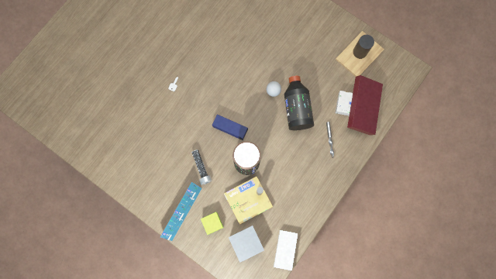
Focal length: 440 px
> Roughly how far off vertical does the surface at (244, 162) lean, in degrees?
~89 deg
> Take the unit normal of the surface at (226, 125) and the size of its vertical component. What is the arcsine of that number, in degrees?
~89 deg
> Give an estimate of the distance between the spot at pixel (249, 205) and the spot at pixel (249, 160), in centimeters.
~14.2cm
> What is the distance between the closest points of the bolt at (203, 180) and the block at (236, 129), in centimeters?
~7.2cm
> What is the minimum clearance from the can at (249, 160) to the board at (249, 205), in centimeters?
~1.1cm
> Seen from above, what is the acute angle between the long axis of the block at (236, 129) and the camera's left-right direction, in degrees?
~24 deg
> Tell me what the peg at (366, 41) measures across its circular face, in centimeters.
~3.9cm
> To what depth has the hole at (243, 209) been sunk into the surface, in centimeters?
~0.3cm
